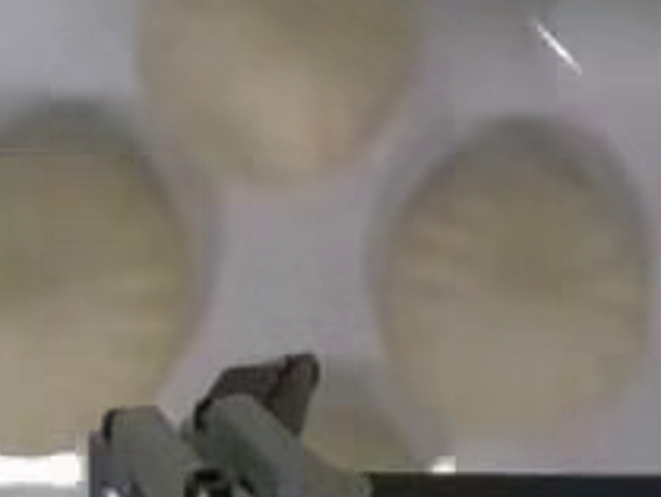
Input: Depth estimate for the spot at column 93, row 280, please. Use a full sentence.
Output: The spot at column 93, row 280 has a depth from the camera of 11 inches.
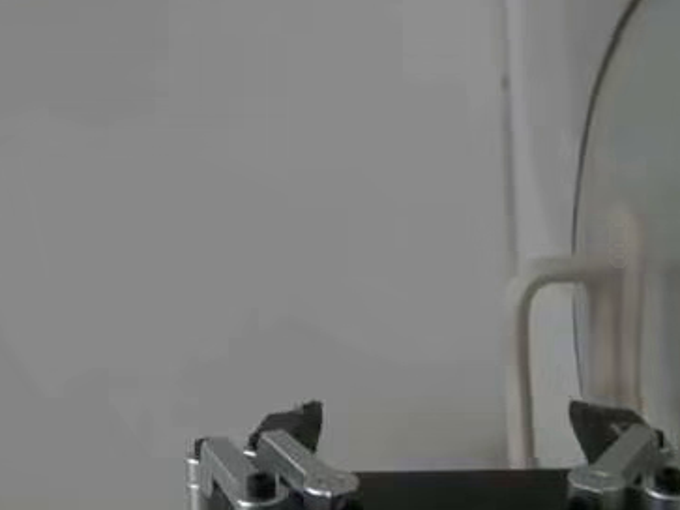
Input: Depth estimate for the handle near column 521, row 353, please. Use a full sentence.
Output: The handle near column 521, row 353 has a depth from the camera of 9 inches.
